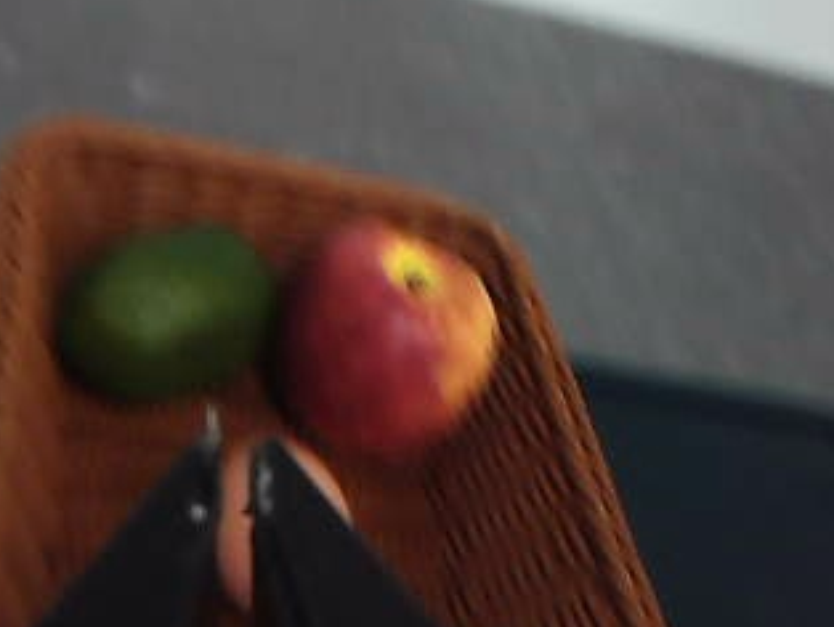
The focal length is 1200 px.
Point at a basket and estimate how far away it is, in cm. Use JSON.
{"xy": [27, 429], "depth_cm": 33.8}
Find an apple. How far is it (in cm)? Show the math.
Location: (391, 338)
Endpoints: (332, 453), (427, 240)
Apparent span = √((427 − 332)² + (453 − 240)²) = 233 px
Physical span ≈ 7.9 cm
Depth = focal length × physical span / apparent span = 1200 × 7.9 / 233 = 40.7 cm
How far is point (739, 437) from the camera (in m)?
0.51
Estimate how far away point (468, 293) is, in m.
0.40
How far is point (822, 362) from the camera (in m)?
0.58
